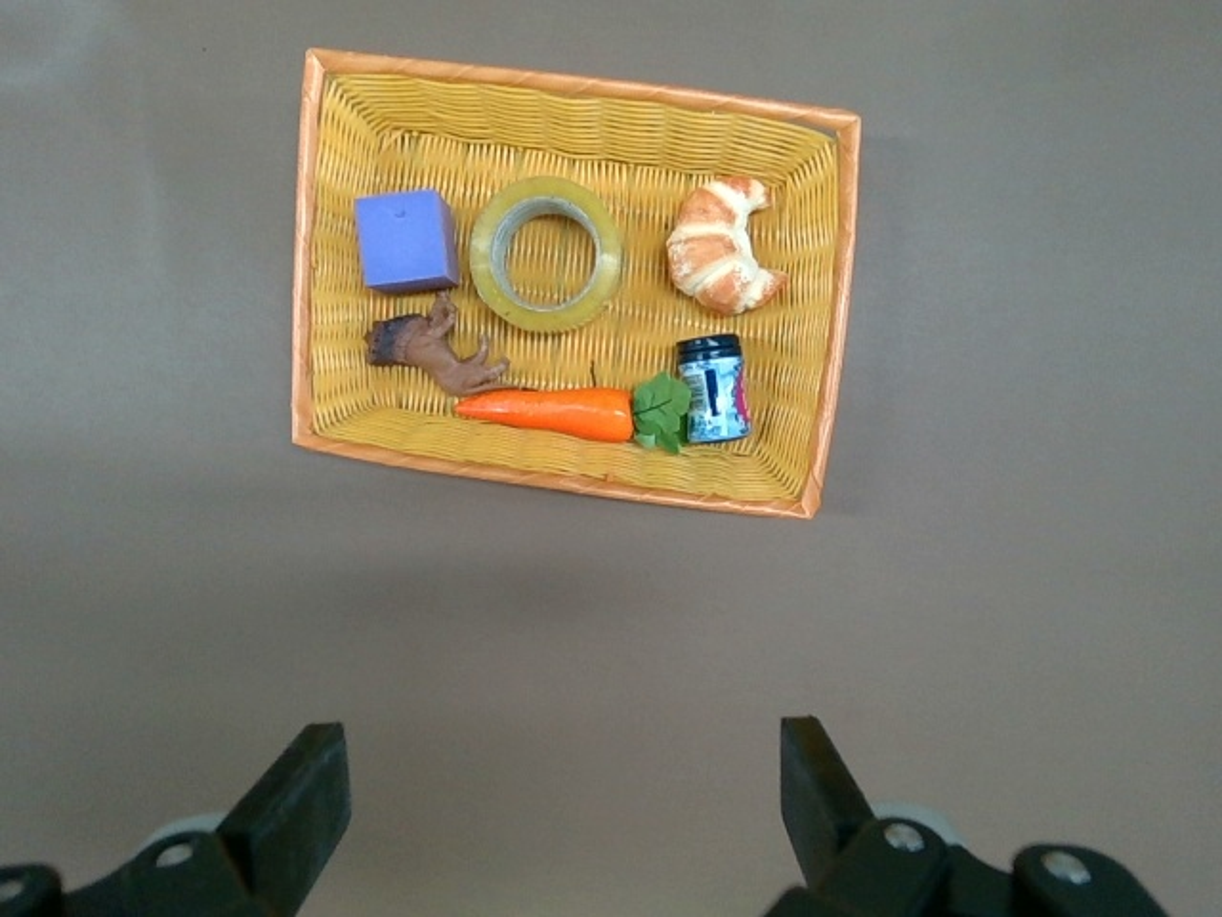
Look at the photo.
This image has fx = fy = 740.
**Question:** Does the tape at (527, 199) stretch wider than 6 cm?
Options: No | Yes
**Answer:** Yes

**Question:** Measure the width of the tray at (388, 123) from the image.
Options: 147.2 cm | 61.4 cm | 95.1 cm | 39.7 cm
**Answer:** 39.7 cm

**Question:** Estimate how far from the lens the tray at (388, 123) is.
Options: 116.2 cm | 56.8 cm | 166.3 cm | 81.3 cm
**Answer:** 56.8 cm

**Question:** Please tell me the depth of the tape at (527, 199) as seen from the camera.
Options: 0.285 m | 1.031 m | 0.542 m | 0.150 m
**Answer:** 0.542 m

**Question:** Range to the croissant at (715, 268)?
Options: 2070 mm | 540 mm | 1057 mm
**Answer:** 540 mm

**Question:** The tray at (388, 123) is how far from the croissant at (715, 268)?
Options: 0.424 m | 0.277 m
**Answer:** 0.277 m

